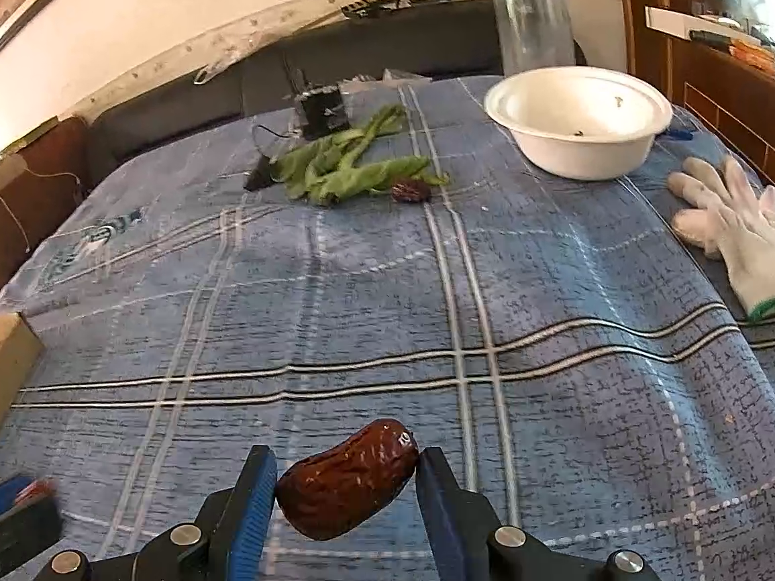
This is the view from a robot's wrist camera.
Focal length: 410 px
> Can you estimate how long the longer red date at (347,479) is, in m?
The real-world length of the longer red date at (347,479) comes to approximately 0.043 metres.
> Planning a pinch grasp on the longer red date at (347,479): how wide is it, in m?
The true width of the longer red date at (347,479) is 0.023 metres.
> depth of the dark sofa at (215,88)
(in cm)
The dark sofa at (215,88) lies at roughly 114.4 centimetres from the camera.
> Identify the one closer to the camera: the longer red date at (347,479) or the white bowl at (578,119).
The longer red date at (347,479) and the white bowl at (578,119) differ in depth, and the closer of them is the longer red date.
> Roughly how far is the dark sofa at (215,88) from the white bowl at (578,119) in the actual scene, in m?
The straight-line distance between the dark sofa at (215,88) and the white bowl at (578,119) is 1.273 metres.
